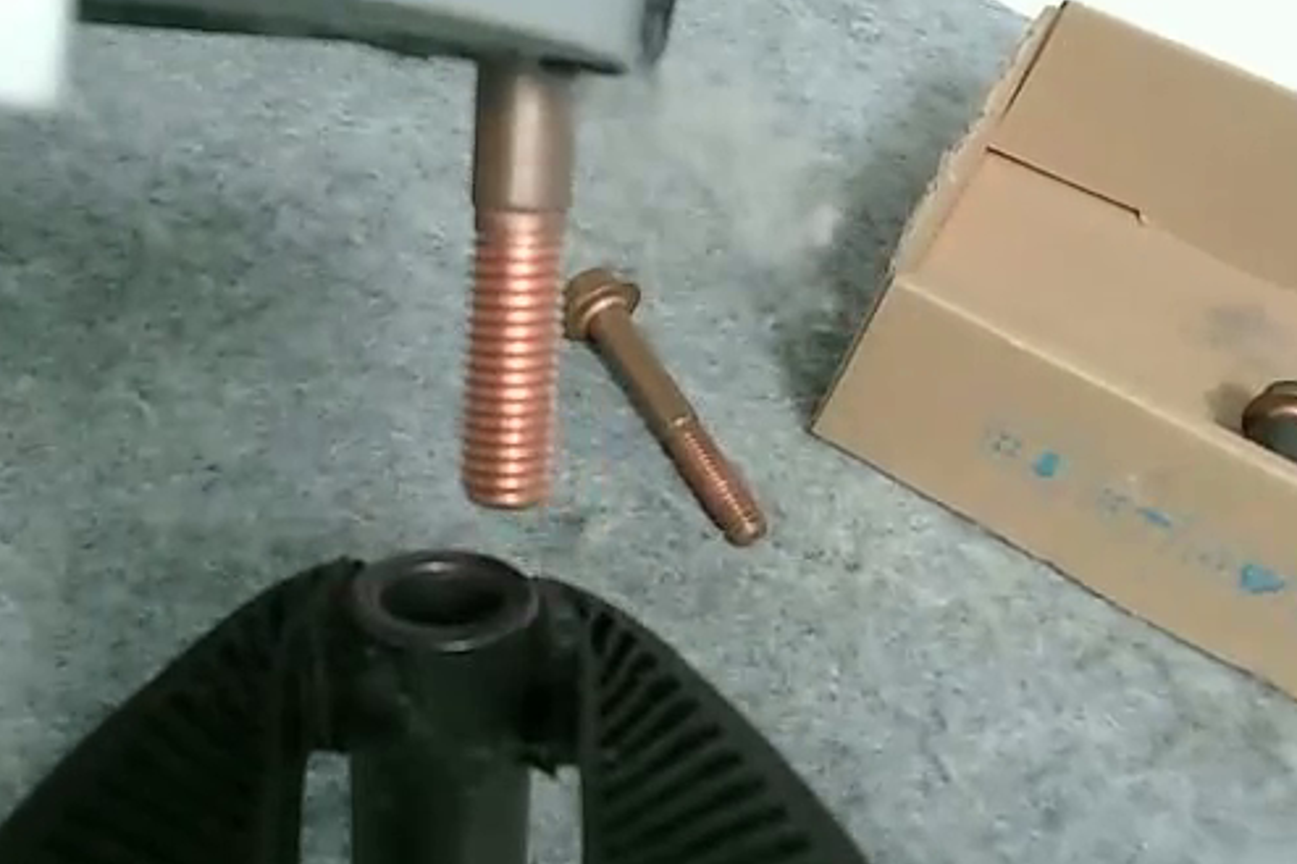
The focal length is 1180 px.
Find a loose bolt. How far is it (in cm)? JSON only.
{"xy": [665, 405], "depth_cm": 26.7}
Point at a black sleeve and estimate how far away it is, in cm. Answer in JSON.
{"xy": [437, 755], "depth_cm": 10.9}
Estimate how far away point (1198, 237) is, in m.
0.349
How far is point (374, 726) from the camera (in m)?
0.109
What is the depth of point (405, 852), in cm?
11.1
